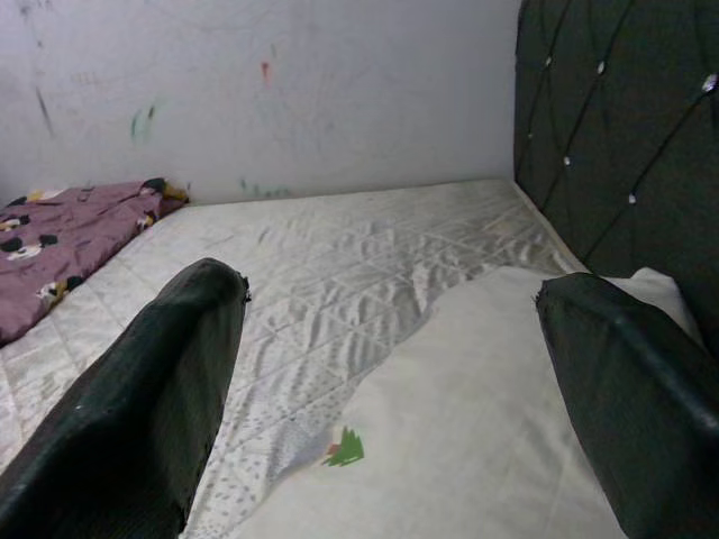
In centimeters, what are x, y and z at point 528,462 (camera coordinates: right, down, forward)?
(12.0, 14.0, 33.3)

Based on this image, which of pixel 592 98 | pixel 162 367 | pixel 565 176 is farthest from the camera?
pixel 565 176

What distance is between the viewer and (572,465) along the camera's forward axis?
1.077 ft

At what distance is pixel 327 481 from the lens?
14.80 inches

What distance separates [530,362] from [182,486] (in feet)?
1.30

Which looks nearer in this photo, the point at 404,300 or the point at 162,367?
the point at 162,367

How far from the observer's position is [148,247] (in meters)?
1.23

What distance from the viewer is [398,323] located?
31.13 inches

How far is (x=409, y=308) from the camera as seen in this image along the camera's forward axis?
0.83 meters

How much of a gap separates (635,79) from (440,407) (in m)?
0.56

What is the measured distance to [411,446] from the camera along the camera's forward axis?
1.198 ft

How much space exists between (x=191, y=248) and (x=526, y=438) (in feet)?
3.35

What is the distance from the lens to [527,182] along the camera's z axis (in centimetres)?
120.8

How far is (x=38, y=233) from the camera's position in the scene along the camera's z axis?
1318 millimetres

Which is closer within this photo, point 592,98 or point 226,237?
point 592,98

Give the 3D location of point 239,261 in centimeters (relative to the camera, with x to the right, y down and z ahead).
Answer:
(-28.8, -1.6, 108.7)

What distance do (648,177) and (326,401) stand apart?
54.0cm

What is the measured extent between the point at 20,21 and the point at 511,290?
1564mm

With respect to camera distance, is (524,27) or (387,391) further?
(524,27)

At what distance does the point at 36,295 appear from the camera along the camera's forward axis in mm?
995

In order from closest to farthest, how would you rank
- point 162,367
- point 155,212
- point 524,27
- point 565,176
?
point 162,367
point 565,176
point 524,27
point 155,212

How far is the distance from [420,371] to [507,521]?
163mm

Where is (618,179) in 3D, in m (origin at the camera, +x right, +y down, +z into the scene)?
(0.398, -0.138, 0.714)
